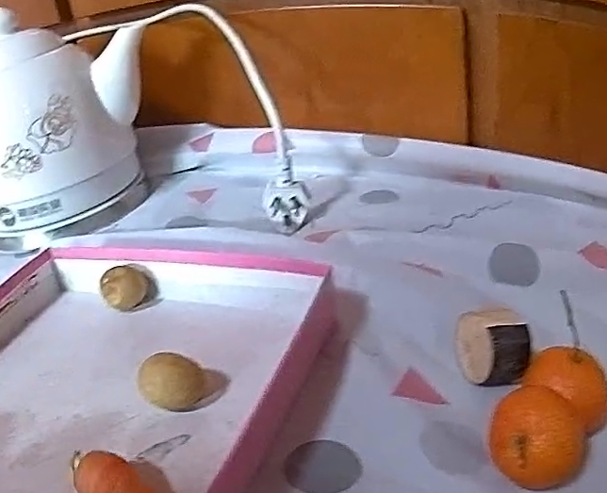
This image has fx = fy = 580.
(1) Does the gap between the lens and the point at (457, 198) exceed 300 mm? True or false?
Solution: true
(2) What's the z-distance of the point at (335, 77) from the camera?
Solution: approximately 489 mm
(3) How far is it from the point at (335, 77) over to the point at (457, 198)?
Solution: approximately 149 mm
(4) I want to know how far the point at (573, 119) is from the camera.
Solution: approximately 434 mm
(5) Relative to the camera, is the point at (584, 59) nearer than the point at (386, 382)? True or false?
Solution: false
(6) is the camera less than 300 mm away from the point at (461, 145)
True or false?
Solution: false
